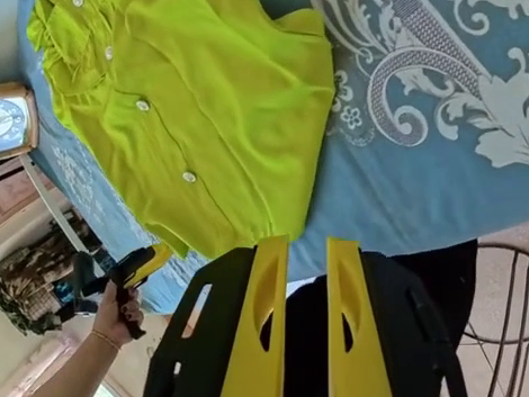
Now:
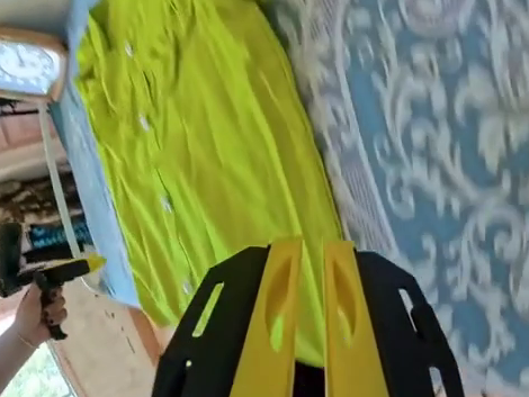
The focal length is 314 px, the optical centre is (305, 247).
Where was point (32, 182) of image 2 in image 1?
[39, 243]
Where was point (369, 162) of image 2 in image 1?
[429, 0]
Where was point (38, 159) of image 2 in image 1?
[39, 216]
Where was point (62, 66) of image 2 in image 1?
[31, 109]
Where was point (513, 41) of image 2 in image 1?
out of view
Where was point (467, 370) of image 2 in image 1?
out of view
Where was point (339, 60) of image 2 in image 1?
out of view
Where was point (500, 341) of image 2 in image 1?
out of view
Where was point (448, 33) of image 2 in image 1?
out of view
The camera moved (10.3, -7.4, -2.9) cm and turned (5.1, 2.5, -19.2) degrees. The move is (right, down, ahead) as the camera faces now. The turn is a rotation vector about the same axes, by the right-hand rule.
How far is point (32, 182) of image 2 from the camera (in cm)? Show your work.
In image 1: (39, 243)
Lens distortion: too large to triangulate
Estimated depth ≈ 245.1 cm
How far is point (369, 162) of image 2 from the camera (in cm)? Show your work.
In image 1: (429, 0)
Lens distortion: too large to triangulate
Estimated depth ≈ 25.7 cm
